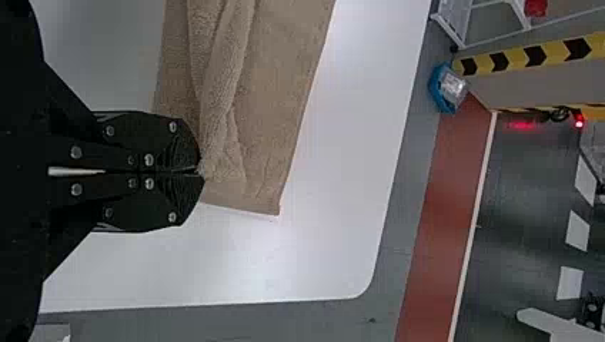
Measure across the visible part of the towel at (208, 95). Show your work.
Actual size ≈ 15.7 cm
Endpoints: (156, 89), (304, 107)
Apparent size = √((304 - 156)² + (107 - 89)²) = 149 px
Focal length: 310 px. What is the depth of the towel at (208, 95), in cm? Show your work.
Depth = focal length × actual size / apparent size = 310 × 15.7 / 149 = 32.7 cm
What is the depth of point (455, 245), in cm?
247.8
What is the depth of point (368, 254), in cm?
48.1
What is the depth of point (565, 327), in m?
3.444
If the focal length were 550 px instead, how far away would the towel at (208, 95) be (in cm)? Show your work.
Depth = focal length × actual size / apparent size = 550 × 15.7 / 149 = 58.0 cm
